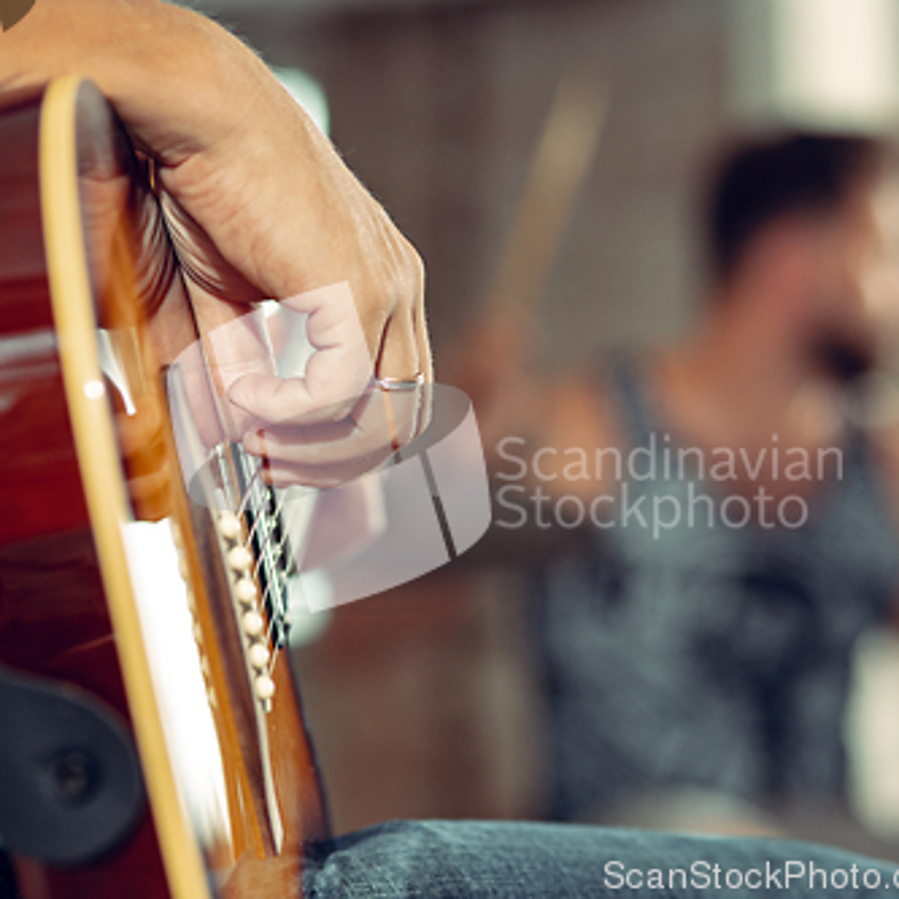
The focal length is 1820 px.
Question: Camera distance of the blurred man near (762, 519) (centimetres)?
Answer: Measured from the camera, the blurred man near (762, 519) is 192.9 cm away.

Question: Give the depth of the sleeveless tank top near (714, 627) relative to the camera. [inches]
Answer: The sleeveless tank top near (714, 627) lies at roughly 73.0 in from the camera.

